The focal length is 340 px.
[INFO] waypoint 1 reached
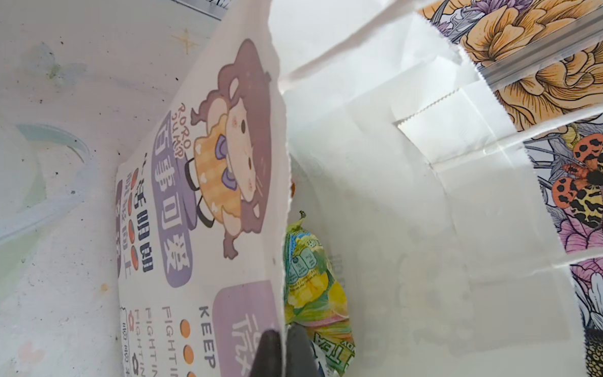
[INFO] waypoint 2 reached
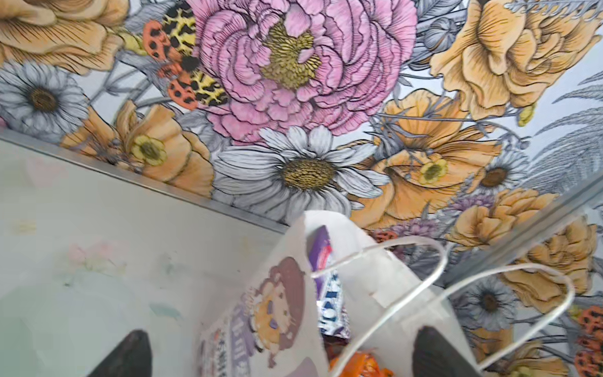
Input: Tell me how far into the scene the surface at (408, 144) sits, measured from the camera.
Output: Approximately 0.645 m
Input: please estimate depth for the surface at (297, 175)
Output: Approximately 0.660 m
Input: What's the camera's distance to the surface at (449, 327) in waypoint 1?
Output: Approximately 0.243 m
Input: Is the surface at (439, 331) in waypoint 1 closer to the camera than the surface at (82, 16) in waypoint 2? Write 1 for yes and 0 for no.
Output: 1
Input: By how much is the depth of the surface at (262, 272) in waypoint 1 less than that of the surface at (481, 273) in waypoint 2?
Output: 0.743 m
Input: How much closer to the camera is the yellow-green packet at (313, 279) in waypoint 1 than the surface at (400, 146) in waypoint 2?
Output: 0.404 m
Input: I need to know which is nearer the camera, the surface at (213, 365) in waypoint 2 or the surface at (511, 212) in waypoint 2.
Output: The surface at (213, 365) in waypoint 2
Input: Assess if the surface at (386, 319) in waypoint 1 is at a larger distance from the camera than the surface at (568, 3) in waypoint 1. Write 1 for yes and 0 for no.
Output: 0
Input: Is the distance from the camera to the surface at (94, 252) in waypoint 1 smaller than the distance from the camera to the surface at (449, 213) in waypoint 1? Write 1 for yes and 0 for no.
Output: 0
